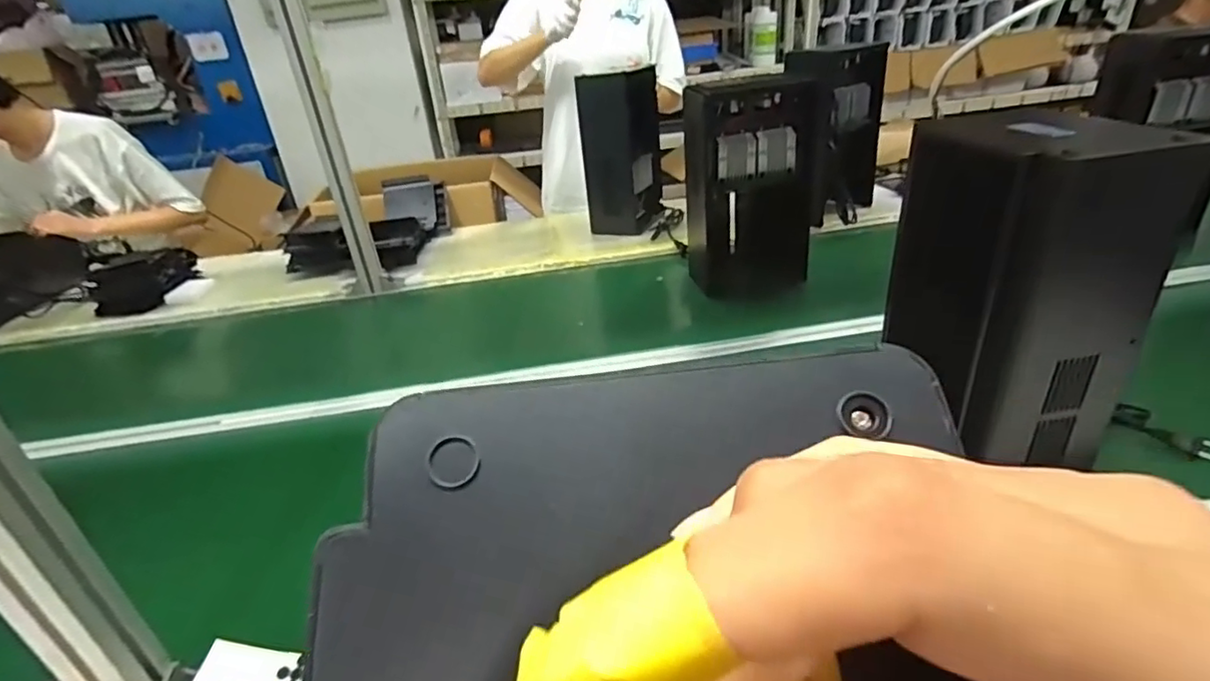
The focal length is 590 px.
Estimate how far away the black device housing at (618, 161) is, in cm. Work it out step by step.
Edge pixels: (614, 72), (631, 236)
Real size ≈ 39.1 cm
Size in the image = √((631 − 614)² + (236 − 72)²) = 165 px
Depth = focal length × real size / size in the image = 590 × 39.1 / 165 = 139.8 cm
